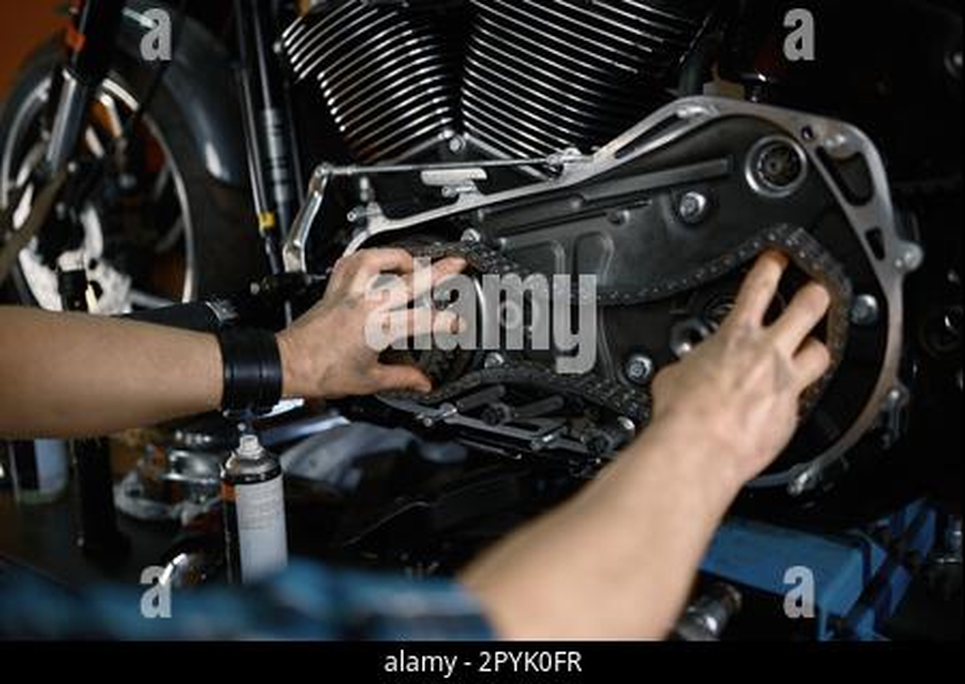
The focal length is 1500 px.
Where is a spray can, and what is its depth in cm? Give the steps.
Location: (254, 513)
Endpoints: (249, 436), (256, 580)
Apparent size = √((256 − 249)² + (580 − 436)²) = 144 px
True size ≈ 17.4 cm
Depth = focal length × true size ÷ apparent size = 1500 × 17.4 ÷ 144 = 181.2 cm
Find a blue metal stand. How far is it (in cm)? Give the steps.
Location: (830, 567)
Endpoints: (702, 564), (923, 558)
Apparent size = √((923 − 702)² + (564 − 558)²) = 221 px
True size ≈ 25.9 cm
Depth = focal length × true size ÷ apparent size = 1500 × 25.9 ÷ 221 = 175.8 cm
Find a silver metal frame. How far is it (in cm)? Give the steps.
Location: (646, 144)
Endpoints: (324, 166), (921, 260)
Apparent size = √((921 − 324)² + (260 − 166)²) = 604 px
True size ≈ 62.2 cm
Depth = focal length × true size ÷ apparent size = 1500 × 62.2 ÷ 604 = 154.5 cm
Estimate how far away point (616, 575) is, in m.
1.271
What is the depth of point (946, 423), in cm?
156.6
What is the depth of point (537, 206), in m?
1.761
